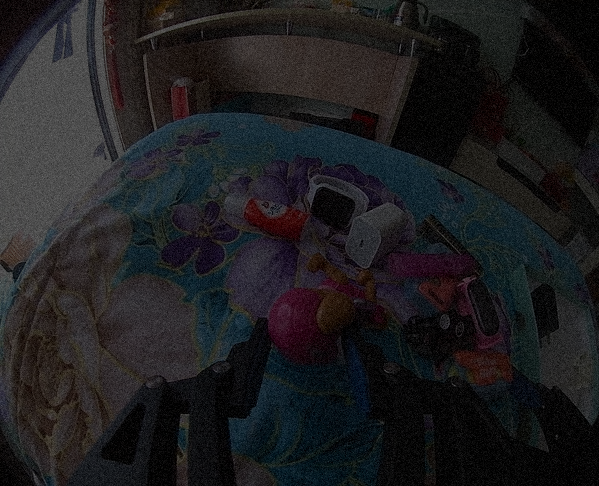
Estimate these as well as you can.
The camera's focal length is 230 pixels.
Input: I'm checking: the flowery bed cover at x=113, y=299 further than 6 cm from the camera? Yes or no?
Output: yes
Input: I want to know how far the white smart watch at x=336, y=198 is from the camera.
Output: about 18.7 cm
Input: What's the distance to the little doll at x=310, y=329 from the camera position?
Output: about 9.8 cm
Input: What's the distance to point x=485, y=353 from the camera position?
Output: about 11.9 cm
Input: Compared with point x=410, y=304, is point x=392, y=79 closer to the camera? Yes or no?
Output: no
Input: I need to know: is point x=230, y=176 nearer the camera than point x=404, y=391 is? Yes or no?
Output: no
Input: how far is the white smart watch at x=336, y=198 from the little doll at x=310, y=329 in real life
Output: about 12.5 cm
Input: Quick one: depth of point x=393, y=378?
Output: about 6.8 cm
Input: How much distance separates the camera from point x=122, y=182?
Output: about 19.4 cm
